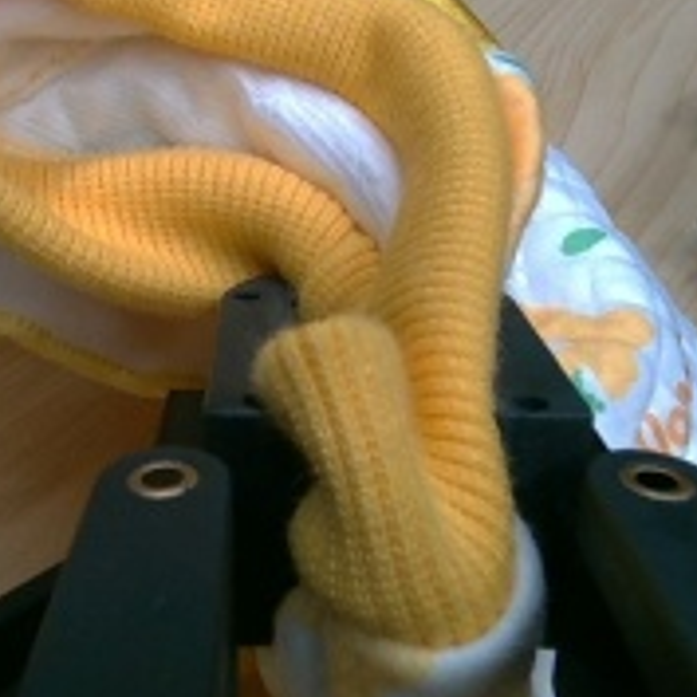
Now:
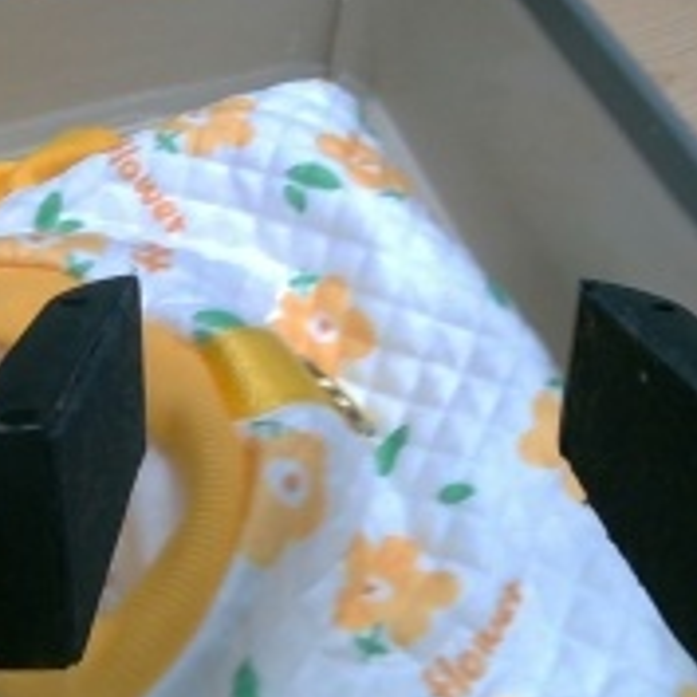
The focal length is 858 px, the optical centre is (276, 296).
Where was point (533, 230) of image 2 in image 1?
out of view
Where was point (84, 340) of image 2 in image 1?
on the gripper
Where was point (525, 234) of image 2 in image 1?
out of view
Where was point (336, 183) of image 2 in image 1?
out of view
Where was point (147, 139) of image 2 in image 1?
out of view
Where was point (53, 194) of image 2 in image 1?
out of view
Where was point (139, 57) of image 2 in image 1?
out of view
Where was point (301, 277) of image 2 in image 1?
out of view
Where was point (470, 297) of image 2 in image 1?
out of view
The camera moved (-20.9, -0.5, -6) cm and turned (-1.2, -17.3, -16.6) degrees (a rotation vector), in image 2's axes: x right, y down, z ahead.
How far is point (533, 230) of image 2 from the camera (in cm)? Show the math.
Same point in image 1: out of view, so can't triangulate
Depth by eye ≈ 23.2 cm
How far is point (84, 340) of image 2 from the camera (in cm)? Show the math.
Same point in image 1: it moves with the camera, so can't triangulate
Depth by eye ≈ 8.6 cm
